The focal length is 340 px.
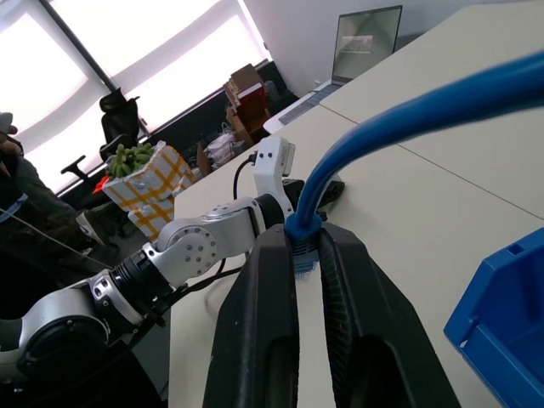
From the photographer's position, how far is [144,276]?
0.318m

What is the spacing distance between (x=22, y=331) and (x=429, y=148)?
1.552ft

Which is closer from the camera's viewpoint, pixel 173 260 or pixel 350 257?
pixel 350 257

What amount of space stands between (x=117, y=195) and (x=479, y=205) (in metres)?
1.452

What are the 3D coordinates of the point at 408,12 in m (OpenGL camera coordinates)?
(0.396, 0.542, -0.935)

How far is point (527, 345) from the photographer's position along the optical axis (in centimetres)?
21.0

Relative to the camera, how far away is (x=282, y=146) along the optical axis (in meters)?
0.373

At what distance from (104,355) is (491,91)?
0.358 metres

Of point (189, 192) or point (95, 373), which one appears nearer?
point (95, 373)

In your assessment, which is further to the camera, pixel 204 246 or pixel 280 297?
pixel 204 246

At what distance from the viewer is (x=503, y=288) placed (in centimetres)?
17.8

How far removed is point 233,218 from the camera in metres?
0.337

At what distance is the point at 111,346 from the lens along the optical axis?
32.1 cm

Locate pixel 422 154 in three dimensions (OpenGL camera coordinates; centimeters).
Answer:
(19.9, 6.5, -42.9)

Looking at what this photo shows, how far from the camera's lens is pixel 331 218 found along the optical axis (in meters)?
0.422

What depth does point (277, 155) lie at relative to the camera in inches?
14.49

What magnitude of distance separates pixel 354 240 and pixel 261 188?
0.309m

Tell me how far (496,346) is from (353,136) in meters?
0.164

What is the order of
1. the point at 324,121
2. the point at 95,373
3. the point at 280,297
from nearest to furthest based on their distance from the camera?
the point at 280,297 < the point at 95,373 < the point at 324,121

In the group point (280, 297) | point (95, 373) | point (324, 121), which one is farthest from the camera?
point (324, 121)

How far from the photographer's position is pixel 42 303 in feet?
0.960

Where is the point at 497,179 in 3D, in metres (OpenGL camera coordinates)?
(0.236, 0.026, -0.342)
